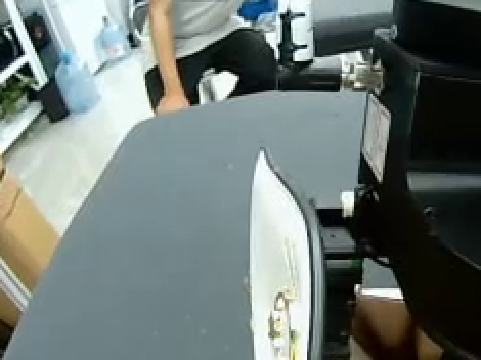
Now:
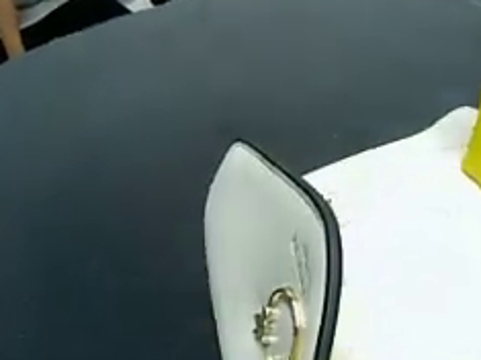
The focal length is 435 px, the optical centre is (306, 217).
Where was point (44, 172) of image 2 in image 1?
[178, 243]
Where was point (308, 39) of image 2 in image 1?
hidden
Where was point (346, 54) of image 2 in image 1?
hidden
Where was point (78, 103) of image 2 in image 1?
[213, 183]
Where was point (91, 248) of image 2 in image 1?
[202, 314]
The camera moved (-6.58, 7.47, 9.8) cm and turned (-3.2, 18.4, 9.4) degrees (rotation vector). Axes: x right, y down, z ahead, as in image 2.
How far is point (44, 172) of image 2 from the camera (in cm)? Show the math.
In image 1: (178, 243)
Lens distortion: too large to triangulate
Depth by eye ≈ 30.2 cm
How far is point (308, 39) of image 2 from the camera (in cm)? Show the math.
In image 1: hidden, so can't triangulate
Depth by eye ≈ 40.8 cm
